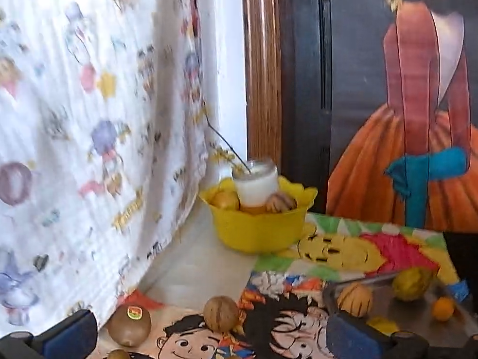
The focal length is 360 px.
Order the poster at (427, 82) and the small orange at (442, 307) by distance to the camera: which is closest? small orange
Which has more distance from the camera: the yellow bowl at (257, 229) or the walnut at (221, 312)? yellow bowl
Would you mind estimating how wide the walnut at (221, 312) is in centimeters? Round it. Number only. 5
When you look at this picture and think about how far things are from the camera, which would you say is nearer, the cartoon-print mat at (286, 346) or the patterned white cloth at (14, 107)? patterned white cloth
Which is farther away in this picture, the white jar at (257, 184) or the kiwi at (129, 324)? white jar
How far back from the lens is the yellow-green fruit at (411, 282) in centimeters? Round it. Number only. 46
